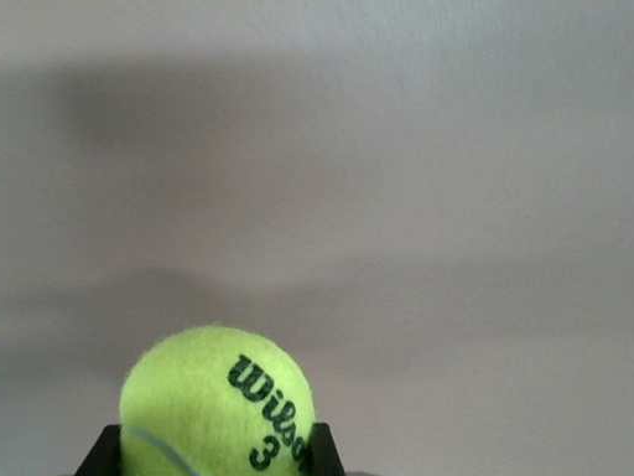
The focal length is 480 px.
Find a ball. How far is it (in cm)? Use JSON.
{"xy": [216, 409], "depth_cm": 13.7}
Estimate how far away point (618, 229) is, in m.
0.213
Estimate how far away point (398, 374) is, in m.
0.248
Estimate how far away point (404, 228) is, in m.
0.215
